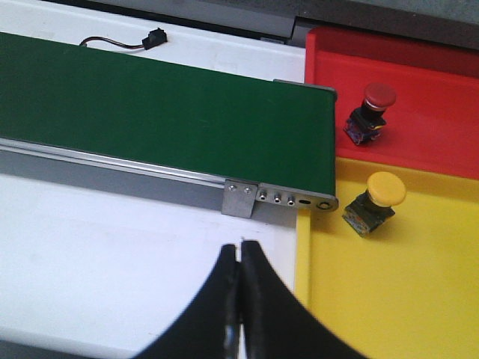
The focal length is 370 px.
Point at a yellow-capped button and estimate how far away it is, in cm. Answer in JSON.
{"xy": [386, 188], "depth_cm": 36.1}
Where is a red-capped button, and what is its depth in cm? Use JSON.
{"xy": [379, 95], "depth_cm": 43.4}
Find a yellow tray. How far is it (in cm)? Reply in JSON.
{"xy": [394, 291], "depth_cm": 38.0}
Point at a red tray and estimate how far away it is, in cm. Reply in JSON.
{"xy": [429, 134], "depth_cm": 51.2}
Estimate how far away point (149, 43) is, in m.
0.56
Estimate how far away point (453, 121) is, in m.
0.53
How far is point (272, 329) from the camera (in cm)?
6.9
